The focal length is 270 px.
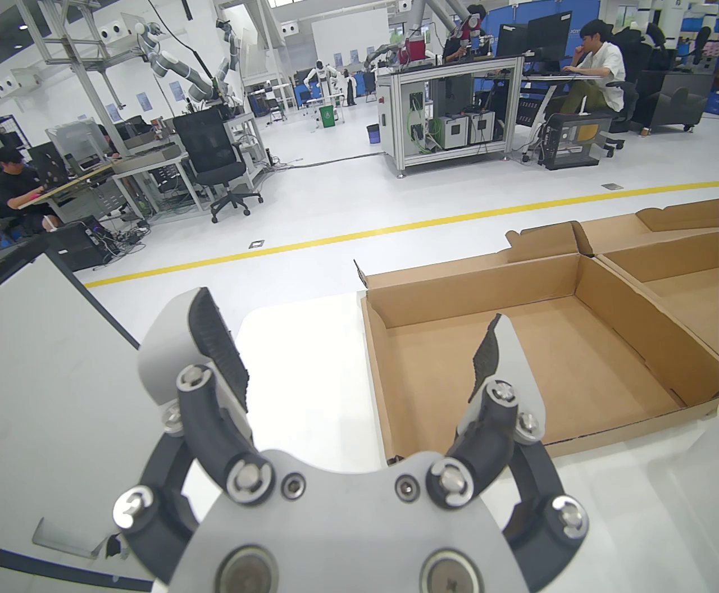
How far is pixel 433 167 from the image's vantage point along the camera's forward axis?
3.03 meters

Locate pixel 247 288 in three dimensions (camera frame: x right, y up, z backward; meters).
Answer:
(-0.721, 0.089, -1.883)

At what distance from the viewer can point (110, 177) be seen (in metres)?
3.09

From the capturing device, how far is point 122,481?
39.6cm

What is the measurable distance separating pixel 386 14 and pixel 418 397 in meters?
6.98

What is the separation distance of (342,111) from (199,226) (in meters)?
4.72

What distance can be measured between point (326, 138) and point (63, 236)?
4077 mm

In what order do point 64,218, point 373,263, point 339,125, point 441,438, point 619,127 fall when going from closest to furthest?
1. point 441,438
2. point 373,263
3. point 64,218
4. point 619,127
5. point 339,125

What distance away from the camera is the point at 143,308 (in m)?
1.92

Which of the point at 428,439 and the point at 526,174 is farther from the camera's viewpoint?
the point at 526,174

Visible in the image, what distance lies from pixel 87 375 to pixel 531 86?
13.686ft

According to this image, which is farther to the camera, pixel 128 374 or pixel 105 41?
pixel 105 41

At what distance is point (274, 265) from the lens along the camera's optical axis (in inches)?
80.14

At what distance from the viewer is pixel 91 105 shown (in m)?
3.13

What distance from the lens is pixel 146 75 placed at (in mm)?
3485

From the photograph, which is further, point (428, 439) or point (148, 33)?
point (148, 33)

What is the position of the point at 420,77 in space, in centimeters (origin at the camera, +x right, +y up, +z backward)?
(65.2, 208.7, -241.0)

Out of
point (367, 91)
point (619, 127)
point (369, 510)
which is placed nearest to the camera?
point (369, 510)

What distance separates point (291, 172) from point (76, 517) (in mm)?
4206

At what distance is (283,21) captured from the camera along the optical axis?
498.8 centimetres

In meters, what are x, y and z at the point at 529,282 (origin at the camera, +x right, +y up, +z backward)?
(0.260, 0.027, -0.382)

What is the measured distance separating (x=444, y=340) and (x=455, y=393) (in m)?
0.08

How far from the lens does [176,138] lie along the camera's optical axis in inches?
121.28
